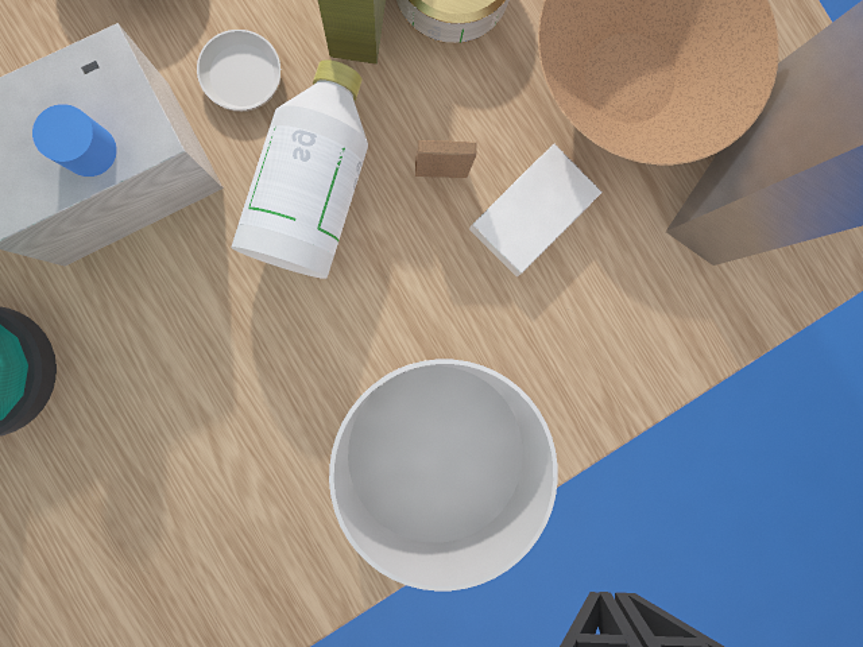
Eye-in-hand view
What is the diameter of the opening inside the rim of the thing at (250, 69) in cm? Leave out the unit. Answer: 5.5
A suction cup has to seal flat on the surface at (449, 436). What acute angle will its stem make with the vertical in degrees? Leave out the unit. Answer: 0
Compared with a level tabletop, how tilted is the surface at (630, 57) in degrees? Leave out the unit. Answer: 0
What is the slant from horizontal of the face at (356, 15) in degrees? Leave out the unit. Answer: 90
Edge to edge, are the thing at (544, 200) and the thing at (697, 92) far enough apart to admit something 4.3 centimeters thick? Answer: No
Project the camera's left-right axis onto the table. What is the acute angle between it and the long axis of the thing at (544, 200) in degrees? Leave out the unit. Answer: 45
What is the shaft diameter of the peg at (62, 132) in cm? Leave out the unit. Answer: 3.1
